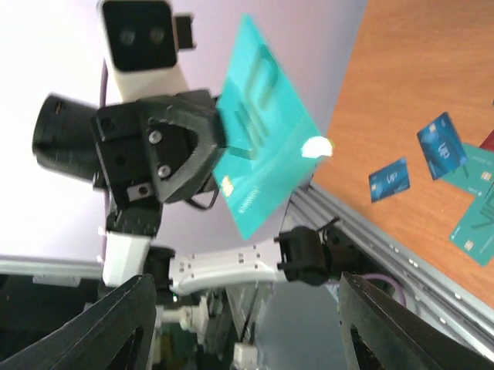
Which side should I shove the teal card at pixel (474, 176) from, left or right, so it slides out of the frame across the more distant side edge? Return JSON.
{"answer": "right"}
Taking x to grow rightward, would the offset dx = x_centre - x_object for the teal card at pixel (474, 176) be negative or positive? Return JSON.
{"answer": "negative"}
